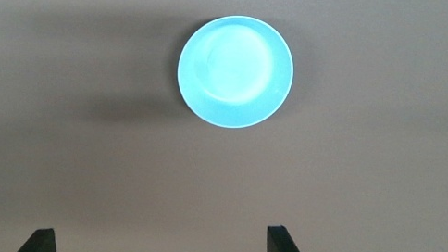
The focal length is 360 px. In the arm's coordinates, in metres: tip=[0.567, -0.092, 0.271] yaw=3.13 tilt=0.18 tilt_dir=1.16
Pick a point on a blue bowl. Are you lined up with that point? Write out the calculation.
Blue bowl: pixel (235, 72)
Going straight down, the gripper lands at: (189, 91)
Error right in the image ≈ 0.053 m
Error up in the image ≈ 0.019 m
Image right, in the arm's axes = (cos(yaw), sin(yaw)) = (cos(3.13), sin(3.13)) = (-1.000, 0.012)
Image up, in the arm's axes = (-sin(yaw), cos(yaw)) = (-0.012, -1.000)
Move = error right × image right + error up × image up = 0.053 × (-1.000, 0.012) + 0.019 × (-0.012, -1.000) = (-0.053, -0.018) m
New position = tip + move = (0.567, -0.092) + (-0.053, -0.018) = (0.514, -0.110) m
Distance to move = √((-0.053)² + (-0.018)²) = 0.056 m
Lined up (within 0.02 m)? 0.056 ≥ 0.02, so no
